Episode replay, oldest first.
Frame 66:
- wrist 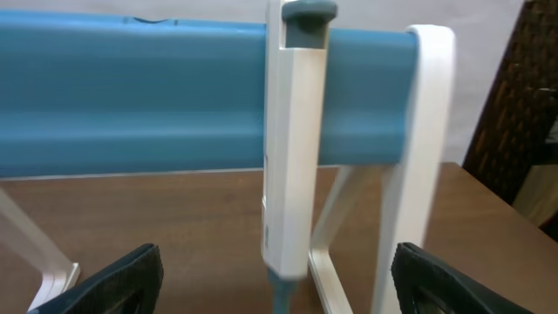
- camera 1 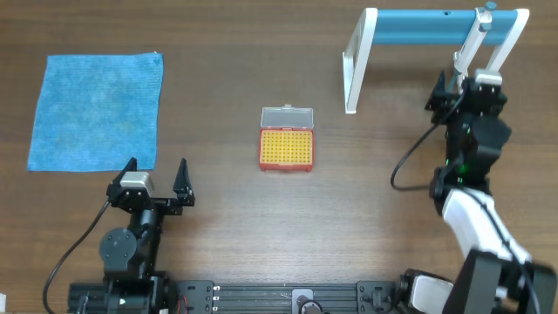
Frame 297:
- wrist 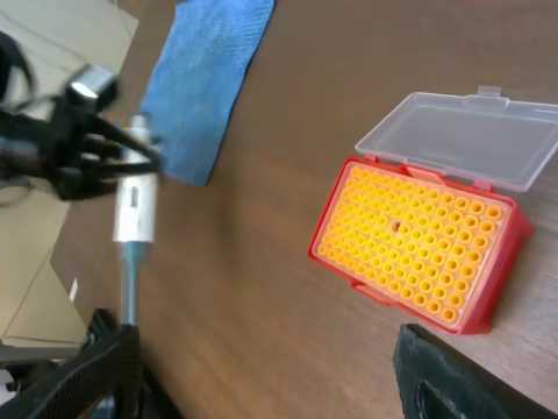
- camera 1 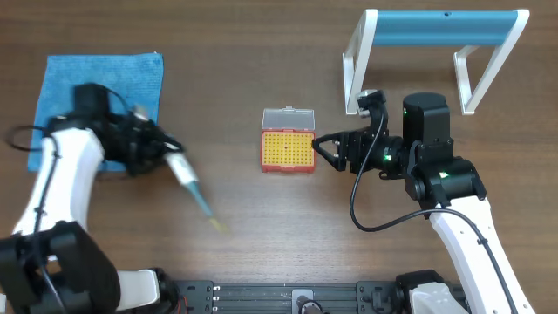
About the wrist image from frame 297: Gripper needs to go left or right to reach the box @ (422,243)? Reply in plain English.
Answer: I'd say right.
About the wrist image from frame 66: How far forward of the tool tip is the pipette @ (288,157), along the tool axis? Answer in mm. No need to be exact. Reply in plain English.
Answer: The pipette @ (288,157): 52 mm.
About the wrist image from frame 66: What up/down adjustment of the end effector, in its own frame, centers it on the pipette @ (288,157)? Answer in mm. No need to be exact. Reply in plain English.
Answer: Around 8 mm up, I think.
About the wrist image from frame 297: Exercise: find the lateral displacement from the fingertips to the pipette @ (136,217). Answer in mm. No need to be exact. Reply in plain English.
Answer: Probably 125 mm to the left.
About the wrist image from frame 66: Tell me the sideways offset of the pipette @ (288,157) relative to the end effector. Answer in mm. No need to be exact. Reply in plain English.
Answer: 4 mm to the right or so.
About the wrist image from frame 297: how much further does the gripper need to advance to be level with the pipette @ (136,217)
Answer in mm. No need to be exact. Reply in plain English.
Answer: Estimated 230 mm.
